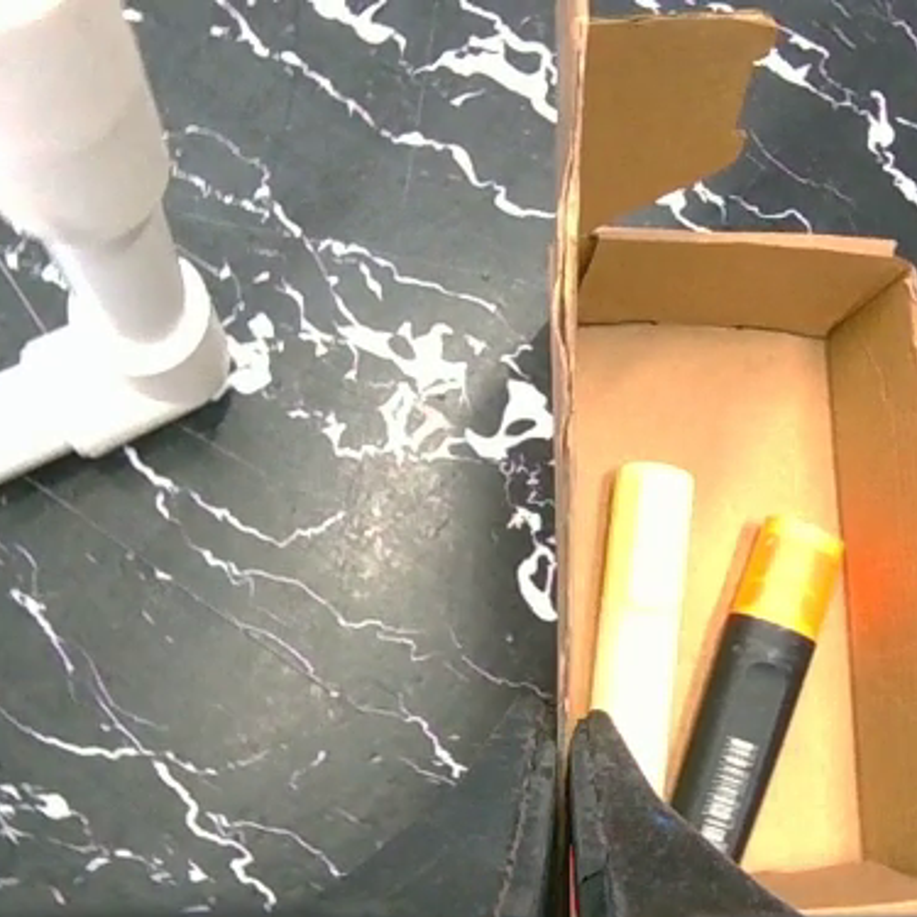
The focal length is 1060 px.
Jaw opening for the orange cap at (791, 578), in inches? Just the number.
1.1

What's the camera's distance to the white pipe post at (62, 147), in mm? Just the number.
166

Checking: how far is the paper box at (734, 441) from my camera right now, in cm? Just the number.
33.3

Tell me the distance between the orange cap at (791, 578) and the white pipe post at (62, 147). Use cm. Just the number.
21.4

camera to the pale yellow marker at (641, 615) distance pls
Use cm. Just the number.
30.1

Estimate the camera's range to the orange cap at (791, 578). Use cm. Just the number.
31.0

